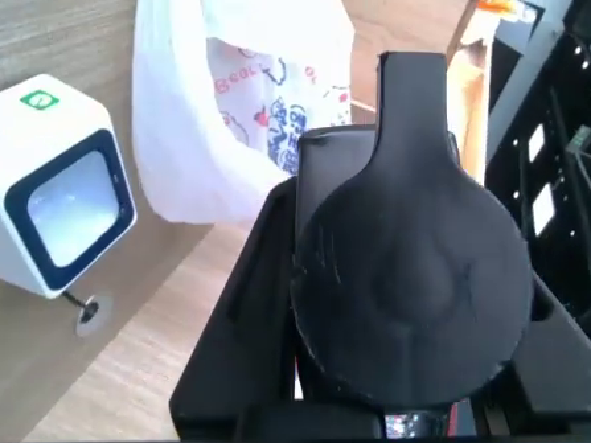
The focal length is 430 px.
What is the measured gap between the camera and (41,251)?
29.4 centimetres

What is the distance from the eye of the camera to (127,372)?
1.757ft

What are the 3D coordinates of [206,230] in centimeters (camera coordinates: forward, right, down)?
(71.2, -14.0, 1.4)

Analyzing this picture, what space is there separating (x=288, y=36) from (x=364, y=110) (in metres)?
0.460

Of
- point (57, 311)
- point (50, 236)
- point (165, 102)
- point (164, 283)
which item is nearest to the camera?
point (50, 236)

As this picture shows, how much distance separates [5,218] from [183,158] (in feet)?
0.569

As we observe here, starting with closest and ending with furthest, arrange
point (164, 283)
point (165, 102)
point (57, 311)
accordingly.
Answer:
point (165, 102)
point (57, 311)
point (164, 283)

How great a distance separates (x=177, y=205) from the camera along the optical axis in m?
0.498

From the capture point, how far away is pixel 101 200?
1.060 ft

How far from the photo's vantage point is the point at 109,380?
20.68 inches

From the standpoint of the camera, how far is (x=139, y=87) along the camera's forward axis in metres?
0.375

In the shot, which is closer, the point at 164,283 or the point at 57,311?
the point at 57,311

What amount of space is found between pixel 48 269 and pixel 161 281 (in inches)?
13.23

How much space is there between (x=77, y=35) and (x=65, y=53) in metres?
0.016

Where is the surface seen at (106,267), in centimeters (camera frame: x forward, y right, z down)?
(49.7, -20.8, 5.1)

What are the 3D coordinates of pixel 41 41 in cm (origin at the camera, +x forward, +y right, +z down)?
(29.9, -16.8, -12.0)

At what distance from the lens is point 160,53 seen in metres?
0.342

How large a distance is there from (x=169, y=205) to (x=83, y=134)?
8.65 inches

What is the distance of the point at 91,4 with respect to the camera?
322 mm

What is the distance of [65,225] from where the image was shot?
11.86 inches

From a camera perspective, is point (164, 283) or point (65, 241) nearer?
point (65, 241)

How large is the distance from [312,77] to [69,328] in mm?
369
